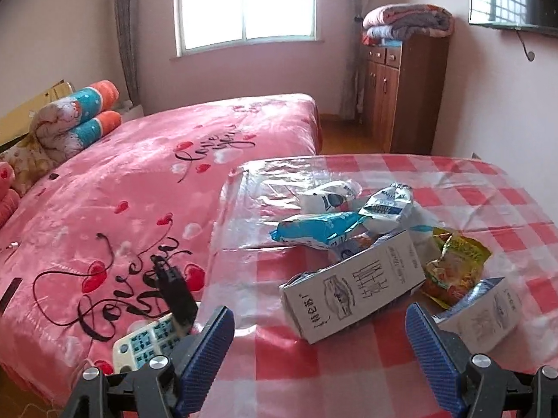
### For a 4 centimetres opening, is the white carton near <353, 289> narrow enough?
nope

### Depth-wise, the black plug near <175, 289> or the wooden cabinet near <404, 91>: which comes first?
Closer: the black plug

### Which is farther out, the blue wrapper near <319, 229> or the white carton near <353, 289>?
The blue wrapper is the farther one.

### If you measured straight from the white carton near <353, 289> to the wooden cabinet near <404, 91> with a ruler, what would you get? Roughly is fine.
Just about 158 centimetres.

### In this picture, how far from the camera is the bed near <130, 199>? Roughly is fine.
Its depth is about 61 centimetres.

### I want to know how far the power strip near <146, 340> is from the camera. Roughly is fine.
It's 28 centimetres away.

